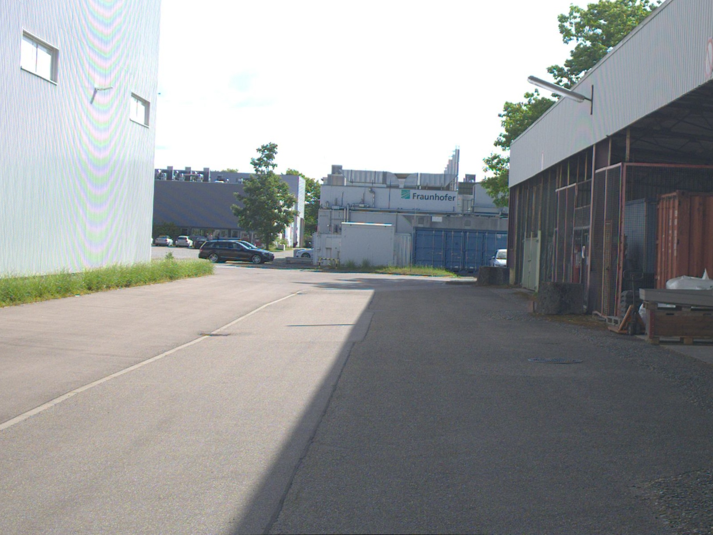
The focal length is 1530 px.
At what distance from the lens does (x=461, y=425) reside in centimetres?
1294

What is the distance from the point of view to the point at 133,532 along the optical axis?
8.12 metres

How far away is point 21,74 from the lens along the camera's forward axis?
3834 cm

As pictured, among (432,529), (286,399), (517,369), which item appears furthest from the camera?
(517,369)

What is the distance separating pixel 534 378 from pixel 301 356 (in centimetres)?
402

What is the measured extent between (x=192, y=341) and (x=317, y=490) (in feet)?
46.9

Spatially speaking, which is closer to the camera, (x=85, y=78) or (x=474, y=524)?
(x=474, y=524)

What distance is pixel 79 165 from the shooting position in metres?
45.4

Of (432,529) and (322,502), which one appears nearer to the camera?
(432,529)

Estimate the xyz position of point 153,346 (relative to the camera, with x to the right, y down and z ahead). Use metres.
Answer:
(-2.93, 1.14, 22.09)

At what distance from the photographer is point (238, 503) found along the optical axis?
895 centimetres

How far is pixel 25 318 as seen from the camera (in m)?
26.4

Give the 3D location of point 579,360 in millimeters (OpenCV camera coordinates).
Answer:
(3012, 1247, 20587)

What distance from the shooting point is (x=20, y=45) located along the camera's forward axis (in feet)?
125

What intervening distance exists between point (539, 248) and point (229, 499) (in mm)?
46616

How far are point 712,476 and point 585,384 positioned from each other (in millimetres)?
6636

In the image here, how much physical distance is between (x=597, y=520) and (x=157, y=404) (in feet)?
21.5

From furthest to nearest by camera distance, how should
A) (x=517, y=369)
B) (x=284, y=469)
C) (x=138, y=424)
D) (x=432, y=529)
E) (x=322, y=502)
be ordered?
(x=517, y=369)
(x=138, y=424)
(x=284, y=469)
(x=322, y=502)
(x=432, y=529)

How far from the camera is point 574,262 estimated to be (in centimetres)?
4386

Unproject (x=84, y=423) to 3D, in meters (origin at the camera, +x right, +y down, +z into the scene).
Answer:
(-2.29, 1.30, 12.85)

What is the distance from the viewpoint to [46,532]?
8.07 m

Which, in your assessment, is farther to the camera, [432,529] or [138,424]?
[138,424]

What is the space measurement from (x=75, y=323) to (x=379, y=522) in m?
18.4
